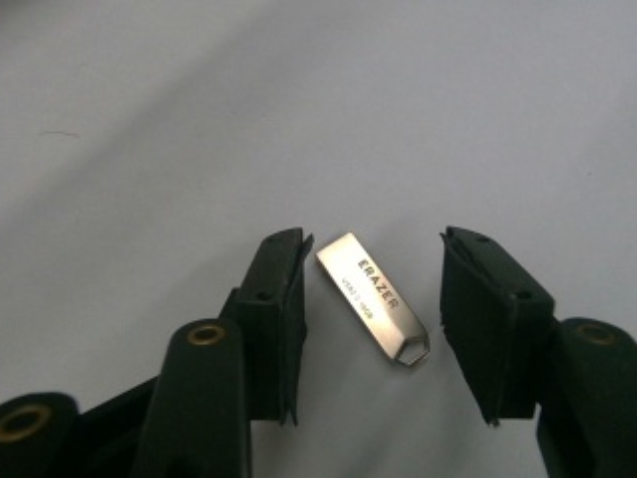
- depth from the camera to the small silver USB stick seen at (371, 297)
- 11.1 cm
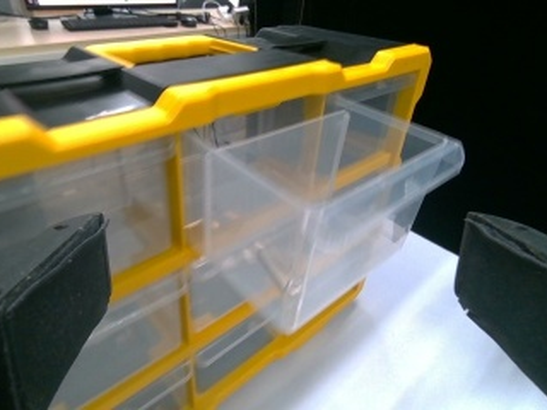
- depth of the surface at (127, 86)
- 19.9 cm
